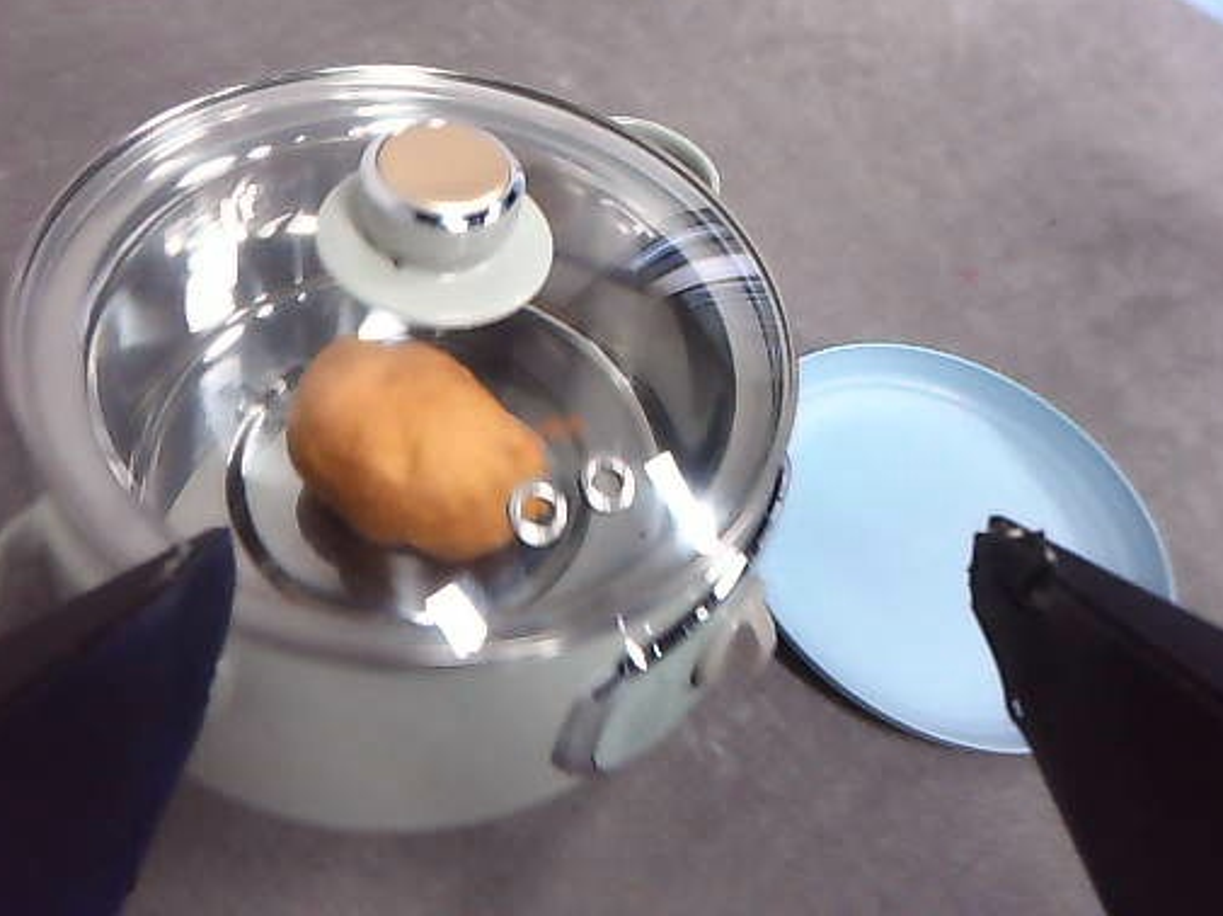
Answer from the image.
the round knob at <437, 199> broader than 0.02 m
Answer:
yes
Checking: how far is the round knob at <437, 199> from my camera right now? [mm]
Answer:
about 307 mm
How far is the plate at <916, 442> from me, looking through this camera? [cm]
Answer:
about 53.2 cm
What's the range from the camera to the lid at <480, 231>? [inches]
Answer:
about 12.2 in
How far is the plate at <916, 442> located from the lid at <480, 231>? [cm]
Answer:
about 29.9 cm
